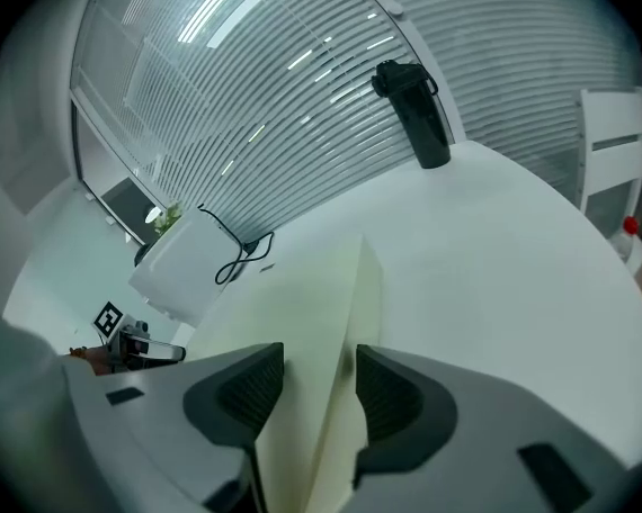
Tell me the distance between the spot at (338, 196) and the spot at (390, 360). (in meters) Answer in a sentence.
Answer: Between the spot at (338, 196) and the spot at (390, 360), the distance is 0.488 meters.
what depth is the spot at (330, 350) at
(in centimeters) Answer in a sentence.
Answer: In camera coordinates, the spot at (330, 350) has a depth of 9.6 centimeters.
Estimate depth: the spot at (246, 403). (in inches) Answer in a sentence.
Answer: From the viewpoint of this photo, the spot at (246, 403) is 2.2 inches away.
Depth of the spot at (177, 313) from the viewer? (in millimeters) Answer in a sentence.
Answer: The distance between the lens and the spot at (177, 313) is 379 millimeters.
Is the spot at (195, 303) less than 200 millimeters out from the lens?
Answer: no
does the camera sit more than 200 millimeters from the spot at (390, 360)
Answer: no
